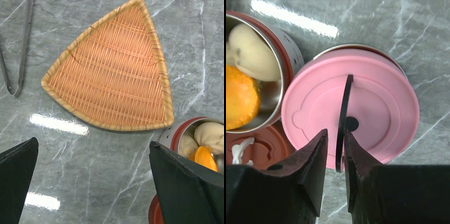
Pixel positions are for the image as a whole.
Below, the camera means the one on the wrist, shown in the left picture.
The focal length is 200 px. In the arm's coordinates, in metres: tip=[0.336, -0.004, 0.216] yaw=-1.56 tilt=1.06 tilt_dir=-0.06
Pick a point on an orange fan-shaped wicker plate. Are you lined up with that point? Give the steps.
Orange fan-shaped wicker plate: at (114, 75)
Going straight down, the gripper lands at: (82, 151)
Offset right in the picture ≈ 0.054 m
Offset up in the picture ≈ 0.140 m
Picture right, in the arm's axes = (cos(yaw), sin(yaw)) = (cos(-1.56), sin(-1.56)) = (0.011, -1.000)
Picture up, in the arm's axes = (-sin(yaw), cos(yaw)) = (1.000, 0.011)
Move = offset right * picture right + offset up * picture up = 0.054 * (0.011, -1.000) + 0.140 * (1.000, 0.011) = (0.141, -0.052) m
New position = tip + move = (0.336, -0.004) + (0.141, -0.052) = (0.477, -0.056) m
Distance to move = sqrt(0.141^2 + (-0.052)^2) = 0.150 m
Lined up (within 0.02 m)? 0.150 >= 0.02, so no
